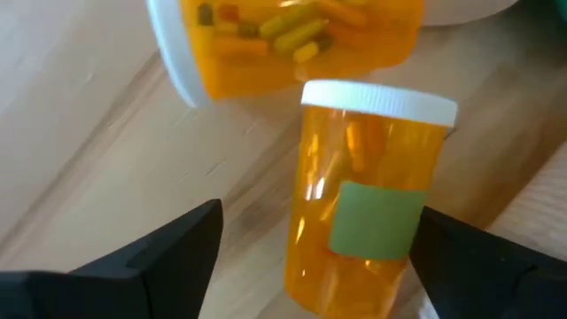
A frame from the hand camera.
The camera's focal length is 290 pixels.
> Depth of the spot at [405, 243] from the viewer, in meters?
Around 0.082 m.
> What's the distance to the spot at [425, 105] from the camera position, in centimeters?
Around 7.2 cm.
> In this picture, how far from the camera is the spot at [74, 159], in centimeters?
Around 12.0 cm.
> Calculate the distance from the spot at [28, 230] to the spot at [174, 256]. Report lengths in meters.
Around 0.102 m.
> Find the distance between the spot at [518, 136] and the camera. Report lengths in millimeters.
Around 119 mm.
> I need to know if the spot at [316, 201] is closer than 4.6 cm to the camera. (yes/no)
No.
